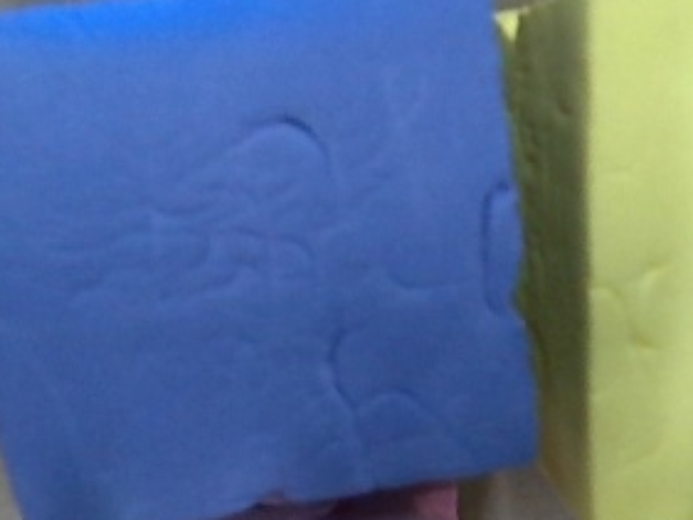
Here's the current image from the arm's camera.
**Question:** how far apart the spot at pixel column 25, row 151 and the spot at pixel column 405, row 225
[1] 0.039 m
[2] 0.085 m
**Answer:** [1]

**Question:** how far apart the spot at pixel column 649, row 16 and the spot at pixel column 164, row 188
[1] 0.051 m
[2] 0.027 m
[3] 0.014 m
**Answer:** [1]

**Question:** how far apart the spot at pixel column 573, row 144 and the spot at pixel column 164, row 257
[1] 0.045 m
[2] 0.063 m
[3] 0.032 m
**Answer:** [1]

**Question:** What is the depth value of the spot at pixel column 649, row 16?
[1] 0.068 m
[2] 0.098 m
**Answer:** [2]

